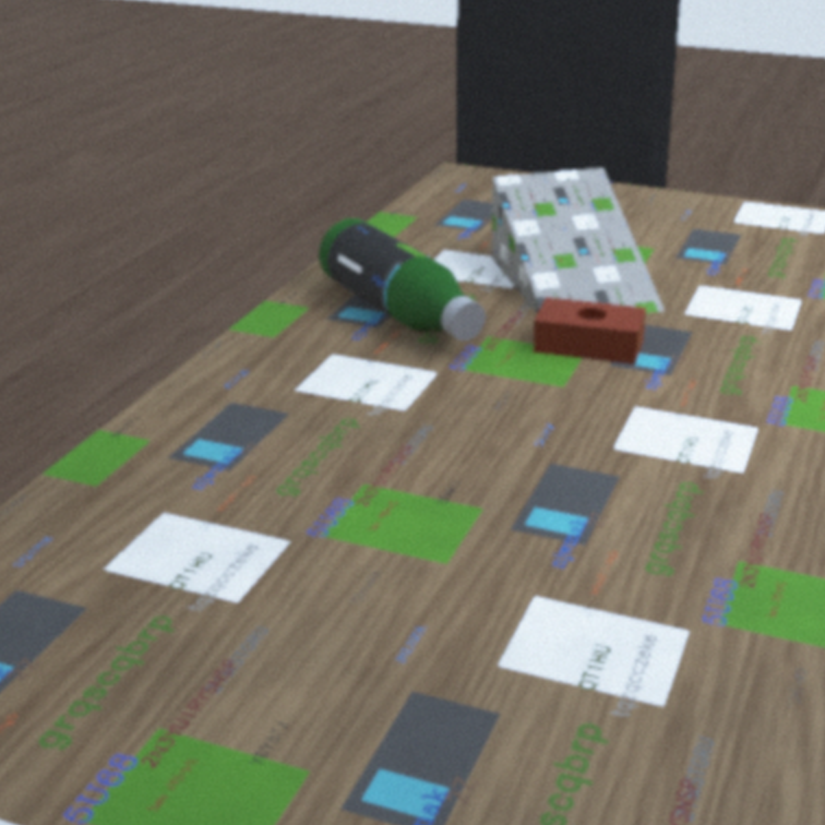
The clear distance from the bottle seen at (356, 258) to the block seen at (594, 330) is 0.036 m.
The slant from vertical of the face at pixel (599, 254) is 63°.
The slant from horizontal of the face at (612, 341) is 89°.
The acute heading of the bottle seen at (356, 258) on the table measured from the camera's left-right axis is 57°.
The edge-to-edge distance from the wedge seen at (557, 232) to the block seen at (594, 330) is 0.007 m.
